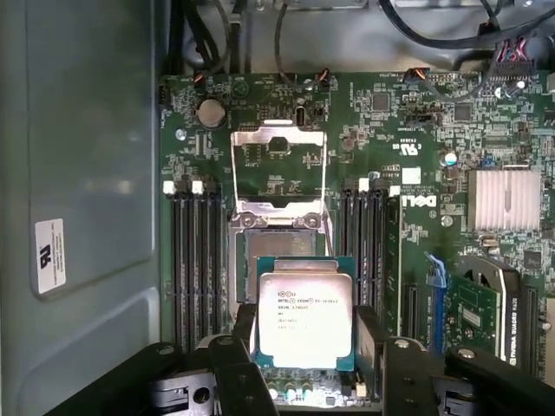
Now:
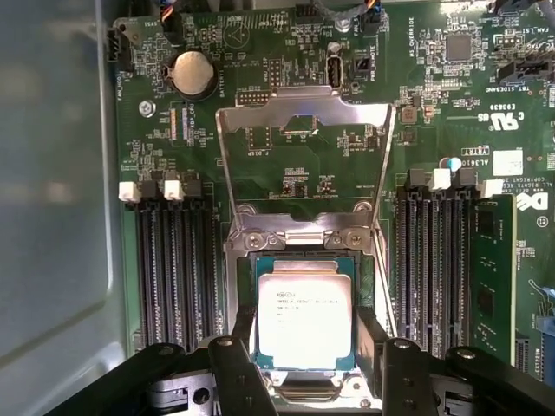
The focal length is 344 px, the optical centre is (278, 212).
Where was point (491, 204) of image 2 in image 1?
[393, 200]
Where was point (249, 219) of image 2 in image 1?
[244, 206]
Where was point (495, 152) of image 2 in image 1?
[403, 169]
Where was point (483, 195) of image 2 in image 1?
[389, 195]
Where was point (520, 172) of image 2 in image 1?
[419, 182]
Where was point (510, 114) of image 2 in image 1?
[412, 145]
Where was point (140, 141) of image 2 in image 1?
[175, 155]
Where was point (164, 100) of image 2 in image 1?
[192, 129]
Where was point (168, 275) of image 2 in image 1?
[191, 243]
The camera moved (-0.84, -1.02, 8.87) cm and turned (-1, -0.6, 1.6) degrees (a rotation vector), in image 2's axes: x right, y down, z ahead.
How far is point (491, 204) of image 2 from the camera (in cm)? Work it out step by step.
Same point in image 1: (393, 200)
Lens distortion: small
With the camera's turn undone = (393, 200) rotated by (1, 0.6, -1.6) degrees = (397, 191)
Parallax in x = 397 - 491 = -94 px
Pixels from centre = 397 - 278 = 119 px
Depth = (focal length · move right - pixels from centre · move ahead) / parallax = (344 · (-0.84) - 119 · 8.87) / (-94) = (-288.96 - 1055.53) / (-94) = -1344.49 / (-94) = 14.3 cm
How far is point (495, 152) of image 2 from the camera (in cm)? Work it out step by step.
Same point in image 1: (403, 169)
Lens distortion: small
With the camera's turn undone = (403, 169) rotated by (1, 0.6, -1.6) degrees = (406, 159)
Parallax in x = 406 - 495 = -89 px
Pixels from centre = 406 - 278 = 128 px
Depth = (focal length · move right - pixels from centre · move ahead) / parallax = (344 · (-0.84) - 128 · 8.87) / (-89) = (-288.96 - 1135.36) / (-89) = -1424.32 / (-89) = 16.0 cm
